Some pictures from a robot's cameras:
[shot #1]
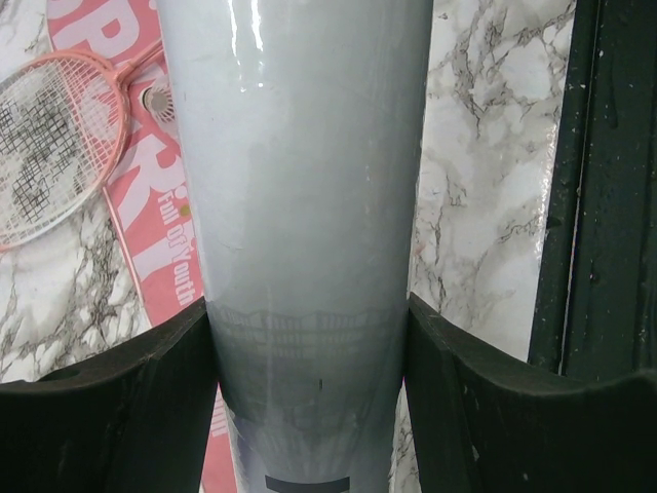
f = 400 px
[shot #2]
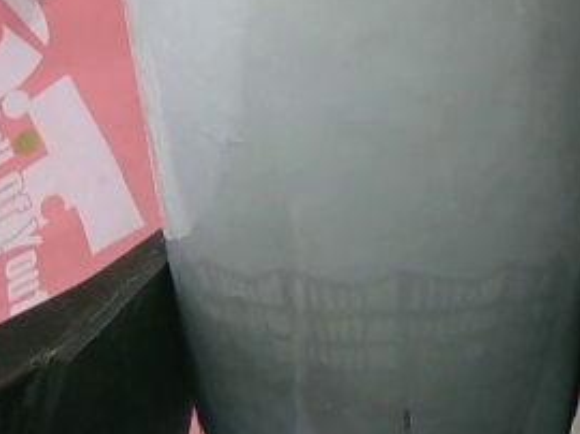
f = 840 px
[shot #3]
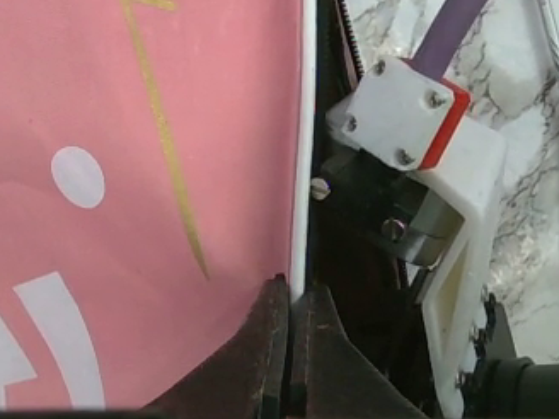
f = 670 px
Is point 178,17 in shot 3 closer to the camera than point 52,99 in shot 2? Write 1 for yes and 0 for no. 1
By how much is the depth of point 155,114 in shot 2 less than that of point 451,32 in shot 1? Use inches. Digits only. 10.2
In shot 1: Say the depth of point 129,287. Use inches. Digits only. 15.4
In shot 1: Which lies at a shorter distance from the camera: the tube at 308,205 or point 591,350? tube at 308,205
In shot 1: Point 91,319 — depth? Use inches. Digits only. 15.5
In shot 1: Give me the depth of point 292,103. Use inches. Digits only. 3.0
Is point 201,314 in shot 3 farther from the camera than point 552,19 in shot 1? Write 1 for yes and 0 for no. 0
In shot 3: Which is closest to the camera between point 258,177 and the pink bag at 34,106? point 258,177
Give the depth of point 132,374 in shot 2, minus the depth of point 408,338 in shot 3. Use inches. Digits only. -2.1
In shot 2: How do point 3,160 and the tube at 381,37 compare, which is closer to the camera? tube at 381,37
